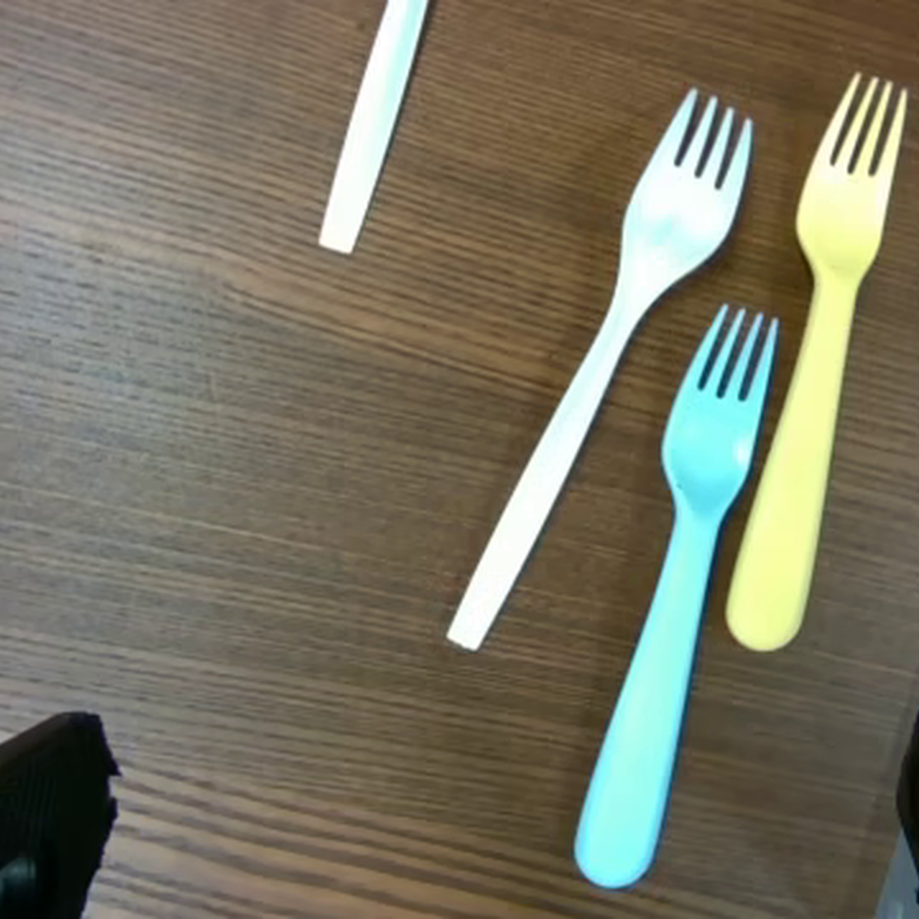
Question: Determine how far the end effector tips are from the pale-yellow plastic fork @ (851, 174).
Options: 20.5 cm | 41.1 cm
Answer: 20.5 cm

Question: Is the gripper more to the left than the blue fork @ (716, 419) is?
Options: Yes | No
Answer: Yes

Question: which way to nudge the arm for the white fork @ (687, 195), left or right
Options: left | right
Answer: right

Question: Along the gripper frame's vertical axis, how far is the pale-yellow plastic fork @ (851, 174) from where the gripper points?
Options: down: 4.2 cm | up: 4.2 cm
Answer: up: 4.2 cm

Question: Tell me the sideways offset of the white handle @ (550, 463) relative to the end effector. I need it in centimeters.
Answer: right: 1.2 cm

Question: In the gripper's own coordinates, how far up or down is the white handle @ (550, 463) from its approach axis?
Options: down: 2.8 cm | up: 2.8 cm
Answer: down: 2.8 cm

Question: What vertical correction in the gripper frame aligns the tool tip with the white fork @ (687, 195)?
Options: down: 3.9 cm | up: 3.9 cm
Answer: up: 3.9 cm

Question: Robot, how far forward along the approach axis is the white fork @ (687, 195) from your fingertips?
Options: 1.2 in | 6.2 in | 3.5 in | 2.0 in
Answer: 6.2 in

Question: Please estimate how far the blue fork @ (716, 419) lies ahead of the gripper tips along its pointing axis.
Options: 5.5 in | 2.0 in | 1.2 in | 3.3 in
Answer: 5.5 in

